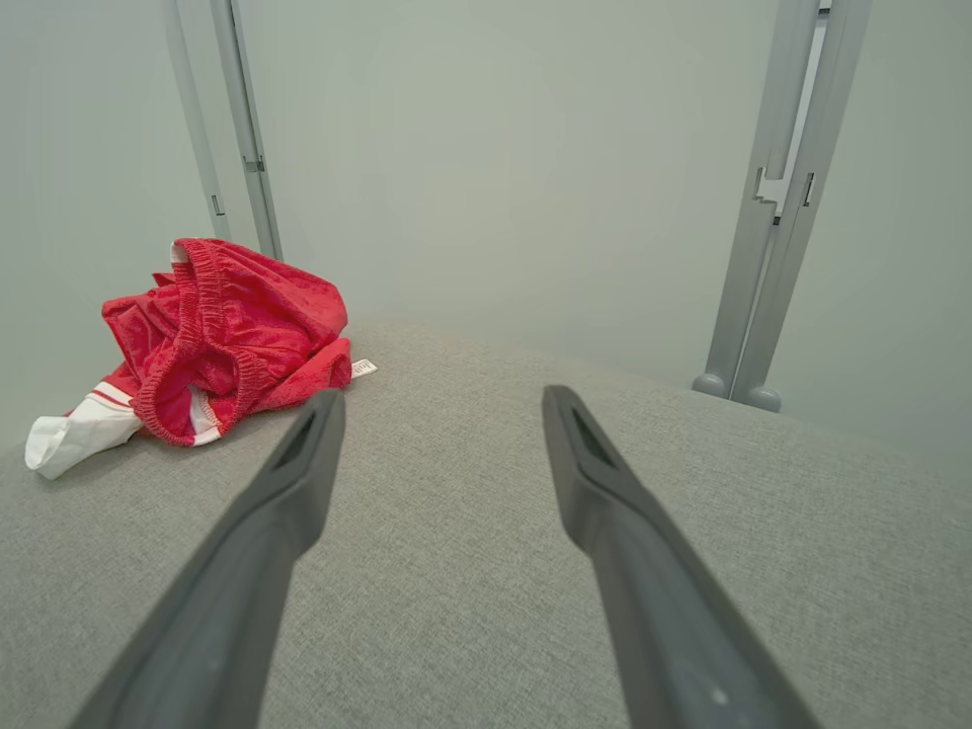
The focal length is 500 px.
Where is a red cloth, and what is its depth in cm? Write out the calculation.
Position in the image: (229, 332)
Edge pixels: (184, 239), (252, 412)
Size in the image = sqrt((252 - 184)^2 + (412 - 239)^2) = 186 px
Actual size ≈ 14.6 cm
Depth = focal length * actual size / size in the image = 500 * 14.6 / 186 = 39.2 cm
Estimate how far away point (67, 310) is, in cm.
75.2
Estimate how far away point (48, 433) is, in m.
0.372
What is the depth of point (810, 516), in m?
0.263
